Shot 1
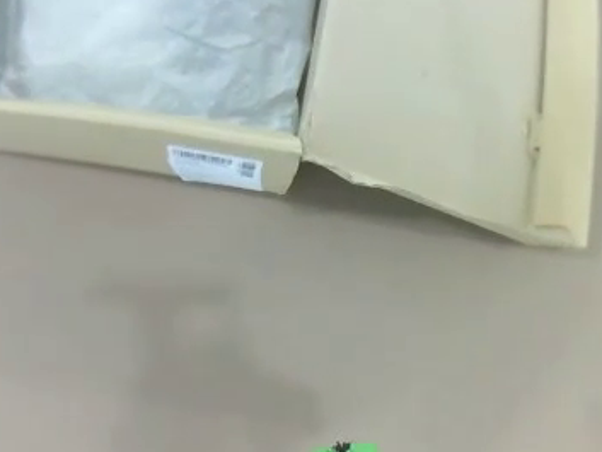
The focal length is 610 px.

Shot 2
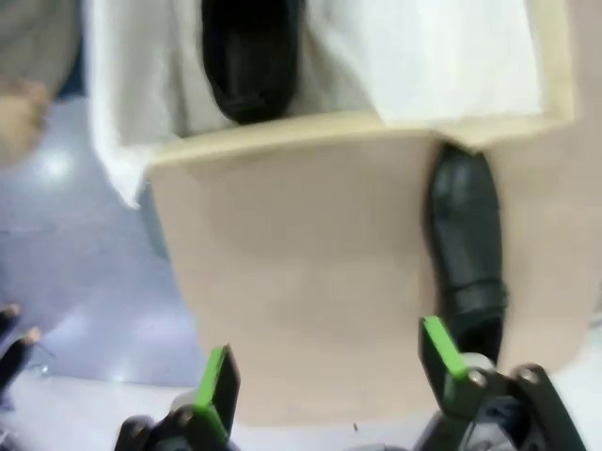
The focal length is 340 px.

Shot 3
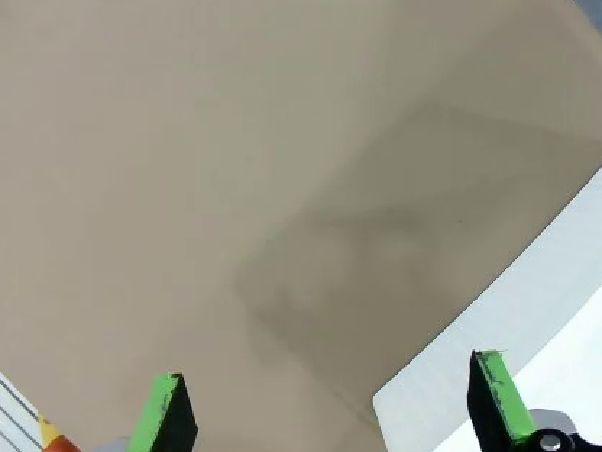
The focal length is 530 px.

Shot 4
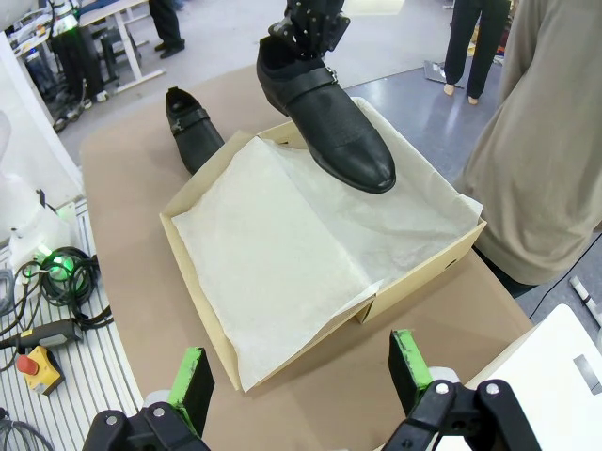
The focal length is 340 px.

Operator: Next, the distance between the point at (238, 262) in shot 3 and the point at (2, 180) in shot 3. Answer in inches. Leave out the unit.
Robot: 9.3
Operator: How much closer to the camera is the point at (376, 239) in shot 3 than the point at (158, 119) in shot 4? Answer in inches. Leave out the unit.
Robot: 17.1
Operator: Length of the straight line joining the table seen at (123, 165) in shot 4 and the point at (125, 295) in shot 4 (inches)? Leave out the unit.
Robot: 14.1
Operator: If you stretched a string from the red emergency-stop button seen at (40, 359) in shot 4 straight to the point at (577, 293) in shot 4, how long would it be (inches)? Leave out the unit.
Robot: 72.8
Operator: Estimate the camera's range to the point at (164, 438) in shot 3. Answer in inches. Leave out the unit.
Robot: 4.4
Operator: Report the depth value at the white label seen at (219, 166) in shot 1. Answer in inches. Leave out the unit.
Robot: 13.1
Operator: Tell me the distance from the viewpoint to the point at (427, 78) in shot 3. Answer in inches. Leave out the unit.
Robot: 14.8
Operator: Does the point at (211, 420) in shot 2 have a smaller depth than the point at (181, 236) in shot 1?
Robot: Yes
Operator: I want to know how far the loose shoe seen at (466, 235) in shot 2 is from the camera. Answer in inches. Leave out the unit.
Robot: 11.6
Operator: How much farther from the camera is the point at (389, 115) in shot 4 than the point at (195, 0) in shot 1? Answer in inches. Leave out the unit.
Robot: 60.3
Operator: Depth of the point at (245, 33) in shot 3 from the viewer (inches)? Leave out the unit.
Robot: 15.3
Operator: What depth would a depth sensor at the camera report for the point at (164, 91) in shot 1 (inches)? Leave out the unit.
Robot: 13.3
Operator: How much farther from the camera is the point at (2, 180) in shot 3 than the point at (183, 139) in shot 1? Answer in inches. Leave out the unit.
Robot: 5.4
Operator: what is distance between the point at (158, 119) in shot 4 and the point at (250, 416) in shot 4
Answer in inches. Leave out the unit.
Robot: 29.7
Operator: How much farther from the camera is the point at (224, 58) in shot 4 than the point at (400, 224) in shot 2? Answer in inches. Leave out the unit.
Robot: 74.5
